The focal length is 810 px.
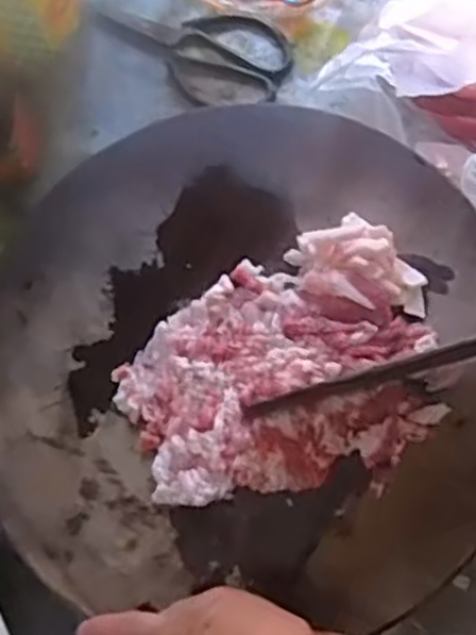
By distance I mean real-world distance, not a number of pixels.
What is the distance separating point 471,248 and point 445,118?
0.125m

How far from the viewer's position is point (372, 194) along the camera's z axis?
1.857 ft

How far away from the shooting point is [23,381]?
55.7cm

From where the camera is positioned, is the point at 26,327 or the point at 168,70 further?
the point at 168,70

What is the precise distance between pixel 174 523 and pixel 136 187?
237 millimetres

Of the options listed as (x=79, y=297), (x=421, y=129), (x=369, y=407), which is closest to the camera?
(x=369, y=407)

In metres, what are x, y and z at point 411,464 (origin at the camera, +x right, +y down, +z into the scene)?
(0.112, 0.094, 0.515)

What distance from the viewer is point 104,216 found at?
0.584 meters

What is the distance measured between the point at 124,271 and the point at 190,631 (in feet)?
0.806

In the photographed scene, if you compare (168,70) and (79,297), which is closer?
(79,297)

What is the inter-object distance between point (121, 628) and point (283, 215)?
287 millimetres

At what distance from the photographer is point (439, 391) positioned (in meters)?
0.523

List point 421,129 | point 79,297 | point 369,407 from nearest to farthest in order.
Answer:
point 369,407, point 79,297, point 421,129

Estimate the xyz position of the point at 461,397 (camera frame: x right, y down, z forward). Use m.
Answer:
(0.150, 0.053, 0.534)

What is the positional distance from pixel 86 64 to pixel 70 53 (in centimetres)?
1.8

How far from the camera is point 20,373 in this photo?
0.559m

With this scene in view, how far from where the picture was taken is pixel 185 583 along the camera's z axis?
509 mm

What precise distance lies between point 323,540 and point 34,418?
0.207m

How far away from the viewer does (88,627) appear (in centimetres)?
50.3

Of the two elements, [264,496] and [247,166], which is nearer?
[264,496]

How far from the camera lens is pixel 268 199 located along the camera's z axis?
57.7 centimetres

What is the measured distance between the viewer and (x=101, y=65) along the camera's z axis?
68.0cm

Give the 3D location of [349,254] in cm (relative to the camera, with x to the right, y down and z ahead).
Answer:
(7.3, -4.1, 52.5)
